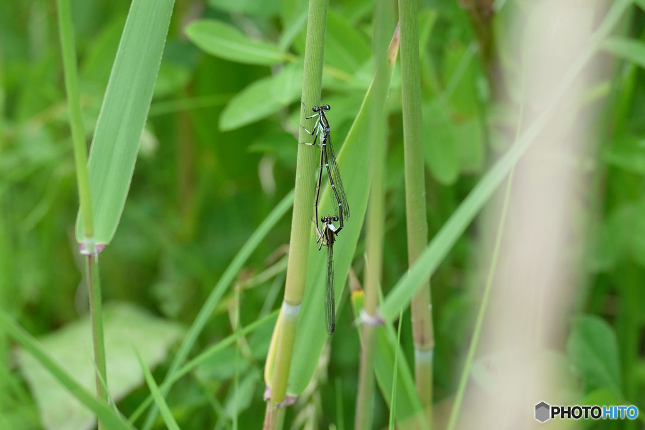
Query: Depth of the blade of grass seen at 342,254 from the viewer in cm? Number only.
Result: 21
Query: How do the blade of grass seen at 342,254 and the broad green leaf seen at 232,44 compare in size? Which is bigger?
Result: blade of grass
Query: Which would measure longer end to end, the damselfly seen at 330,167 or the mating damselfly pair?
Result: mating damselfly pair
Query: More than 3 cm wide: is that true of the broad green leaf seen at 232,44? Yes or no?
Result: no
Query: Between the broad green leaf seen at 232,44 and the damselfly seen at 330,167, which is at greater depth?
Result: broad green leaf
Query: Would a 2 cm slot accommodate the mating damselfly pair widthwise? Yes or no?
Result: yes
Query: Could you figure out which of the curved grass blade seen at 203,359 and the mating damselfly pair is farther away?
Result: curved grass blade
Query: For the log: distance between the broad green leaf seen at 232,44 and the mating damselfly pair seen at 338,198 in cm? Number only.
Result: 12
